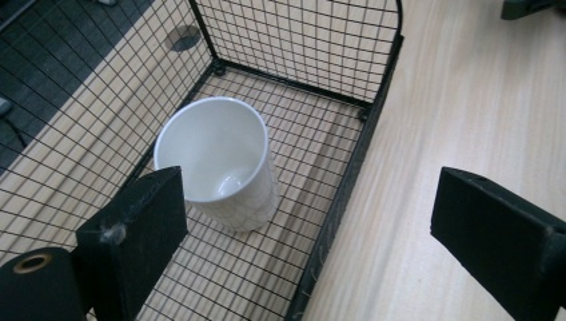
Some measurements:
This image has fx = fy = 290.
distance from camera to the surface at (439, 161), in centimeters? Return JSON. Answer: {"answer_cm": 27.4}
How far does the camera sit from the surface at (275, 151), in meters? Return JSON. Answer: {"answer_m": 0.294}
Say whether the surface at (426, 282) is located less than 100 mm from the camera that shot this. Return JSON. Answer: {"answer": false}
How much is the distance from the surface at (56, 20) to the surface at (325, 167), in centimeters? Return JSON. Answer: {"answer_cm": 165.2}
